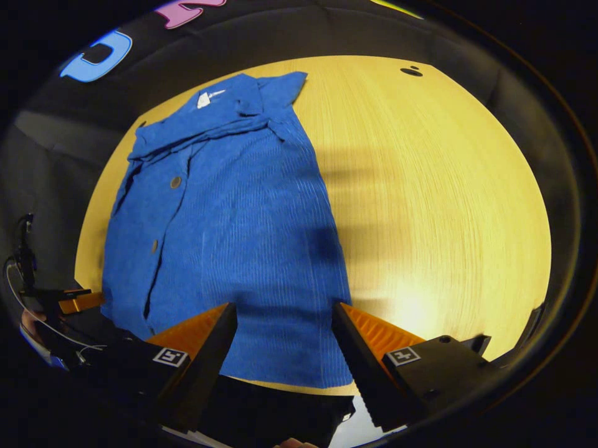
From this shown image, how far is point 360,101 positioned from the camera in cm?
24.2

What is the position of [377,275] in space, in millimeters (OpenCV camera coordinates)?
(70, 51, 161)

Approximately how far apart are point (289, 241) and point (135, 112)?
0.89 meters

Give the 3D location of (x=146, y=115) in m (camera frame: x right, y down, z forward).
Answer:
(-0.577, -0.497, 0.490)

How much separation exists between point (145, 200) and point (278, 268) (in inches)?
10.50

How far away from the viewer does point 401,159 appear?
0.19 meters

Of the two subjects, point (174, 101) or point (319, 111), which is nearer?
point (319, 111)

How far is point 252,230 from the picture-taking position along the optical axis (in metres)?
0.19

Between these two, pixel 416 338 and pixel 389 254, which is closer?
pixel 416 338

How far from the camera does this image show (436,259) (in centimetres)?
15.1

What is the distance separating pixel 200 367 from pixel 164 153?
1.183 ft

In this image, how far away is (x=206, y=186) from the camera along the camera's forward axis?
0.23 meters

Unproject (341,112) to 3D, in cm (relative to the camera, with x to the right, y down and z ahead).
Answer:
(6.5, -18.1, 24.0)

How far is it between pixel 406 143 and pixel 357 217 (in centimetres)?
13.0

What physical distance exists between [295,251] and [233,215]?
8.1cm

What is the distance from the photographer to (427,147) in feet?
0.63

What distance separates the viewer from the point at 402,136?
20.4 cm

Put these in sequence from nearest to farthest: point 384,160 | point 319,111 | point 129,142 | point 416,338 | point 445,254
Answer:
point 416,338 → point 445,254 → point 384,160 → point 319,111 → point 129,142

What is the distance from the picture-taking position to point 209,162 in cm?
24.6

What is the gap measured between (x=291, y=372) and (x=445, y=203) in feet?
0.77

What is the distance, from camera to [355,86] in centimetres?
26.2

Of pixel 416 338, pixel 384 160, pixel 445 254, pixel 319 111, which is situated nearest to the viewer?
pixel 416 338
